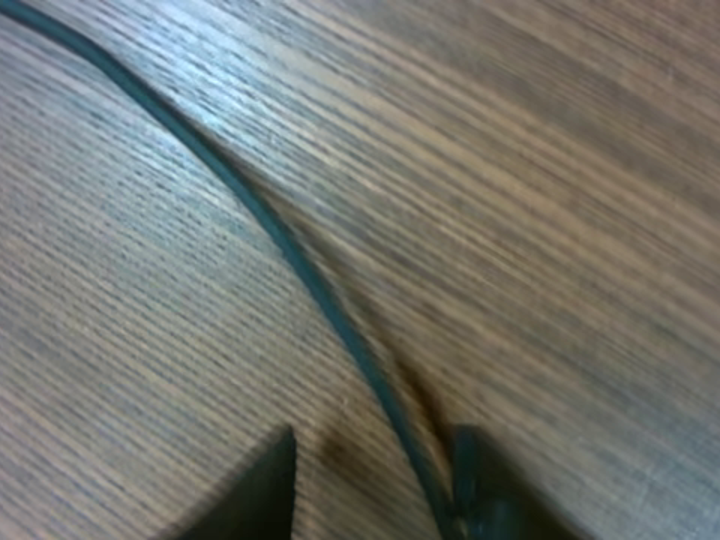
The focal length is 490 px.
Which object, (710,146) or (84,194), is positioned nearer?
(710,146)

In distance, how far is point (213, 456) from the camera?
0.108m

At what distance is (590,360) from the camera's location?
0.096 meters

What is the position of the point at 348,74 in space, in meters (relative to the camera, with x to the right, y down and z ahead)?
(-0.002, -0.042, 0.104)

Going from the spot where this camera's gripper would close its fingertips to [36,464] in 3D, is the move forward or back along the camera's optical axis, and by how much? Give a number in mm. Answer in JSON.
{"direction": "forward", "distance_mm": 20}

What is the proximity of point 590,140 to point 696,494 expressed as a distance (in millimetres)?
74

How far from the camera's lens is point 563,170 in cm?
9.7

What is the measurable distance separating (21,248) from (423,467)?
104 mm

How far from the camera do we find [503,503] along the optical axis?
6.5cm

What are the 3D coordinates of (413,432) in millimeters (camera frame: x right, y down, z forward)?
(11, 34, 101)

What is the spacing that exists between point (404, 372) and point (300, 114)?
59mm

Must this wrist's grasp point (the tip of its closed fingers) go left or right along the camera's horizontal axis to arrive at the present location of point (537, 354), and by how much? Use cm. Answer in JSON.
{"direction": "right", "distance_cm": 3.2}

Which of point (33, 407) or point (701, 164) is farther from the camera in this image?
point (33, 407)

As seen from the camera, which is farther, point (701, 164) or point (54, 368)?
point (54, 368)

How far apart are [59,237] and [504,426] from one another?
10.7 centimetres

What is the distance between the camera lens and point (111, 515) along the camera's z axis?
0.112 m

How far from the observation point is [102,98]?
11.2 centimetres

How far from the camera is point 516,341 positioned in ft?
0.323

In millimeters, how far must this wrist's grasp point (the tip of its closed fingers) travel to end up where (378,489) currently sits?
14

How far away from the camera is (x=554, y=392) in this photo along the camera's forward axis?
9.7 centimetres

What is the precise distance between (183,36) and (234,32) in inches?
0.47

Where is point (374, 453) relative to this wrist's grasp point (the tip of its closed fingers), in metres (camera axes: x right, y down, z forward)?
(-0.001, 0.004, 0.008)

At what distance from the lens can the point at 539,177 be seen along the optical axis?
0.321 ft

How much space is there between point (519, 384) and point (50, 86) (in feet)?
0.408

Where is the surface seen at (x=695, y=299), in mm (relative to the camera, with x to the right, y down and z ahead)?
(67, 6, 93)
